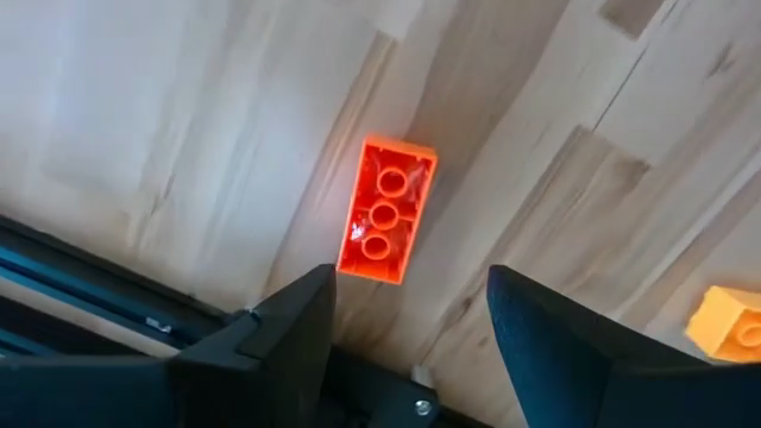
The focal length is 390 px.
What's the approach distance from the fingertips to the red-orange block seen at (387, 212) (inches)?
2.8
What lateral correction lines the TCP up with the red-orange block seen at (387, 212) (inches)? Use signs: + is left.
+0.3
